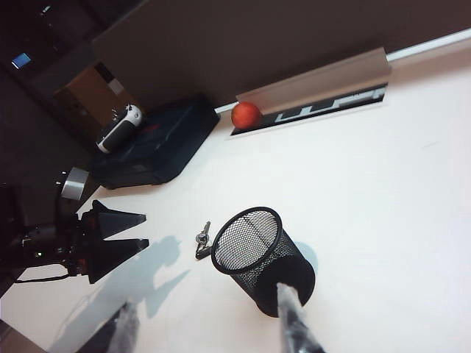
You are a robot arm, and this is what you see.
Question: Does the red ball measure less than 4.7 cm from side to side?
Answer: nope

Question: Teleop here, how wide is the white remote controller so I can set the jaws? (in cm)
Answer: It's about 6.7 cm across.

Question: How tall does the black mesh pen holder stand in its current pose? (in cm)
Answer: It's 9.7 cm tall.

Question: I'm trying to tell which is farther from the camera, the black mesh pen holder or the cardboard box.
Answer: the cardboard box

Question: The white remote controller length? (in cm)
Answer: around 15.6 cm

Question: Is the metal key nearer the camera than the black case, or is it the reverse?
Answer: The metal key is closer.

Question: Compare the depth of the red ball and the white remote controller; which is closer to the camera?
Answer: The red ball is nearer.

